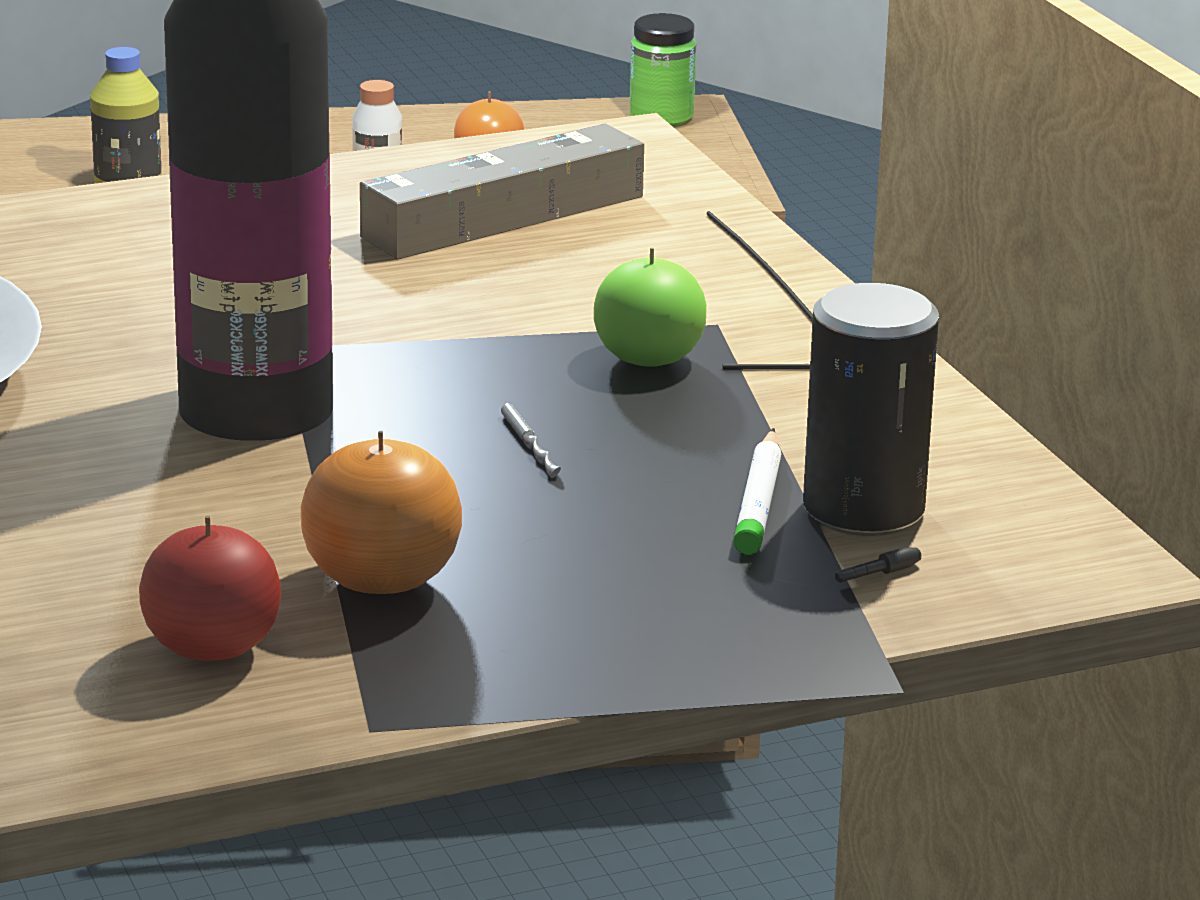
Width of the can near (870,408) please.
That'd be about 0.06 m.
Give an estimate of the overall length of the can near (870,408).
My estimate is 0.13 m.
What distance is there between the can near (870,408) and the plug near (882,564)?
0.08 m
